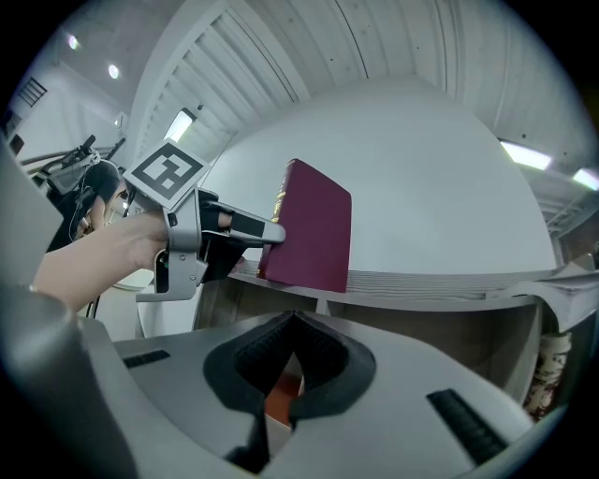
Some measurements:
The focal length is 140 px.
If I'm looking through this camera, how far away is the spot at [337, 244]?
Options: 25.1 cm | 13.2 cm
25.1 cm
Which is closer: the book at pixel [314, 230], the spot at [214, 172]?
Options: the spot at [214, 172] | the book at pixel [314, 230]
the book at pixel [314, 230]
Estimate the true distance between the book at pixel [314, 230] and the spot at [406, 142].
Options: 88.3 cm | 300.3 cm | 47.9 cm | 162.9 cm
47.9 cm
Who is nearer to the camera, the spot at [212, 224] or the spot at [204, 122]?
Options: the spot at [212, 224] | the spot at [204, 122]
the spot at [212, 224]
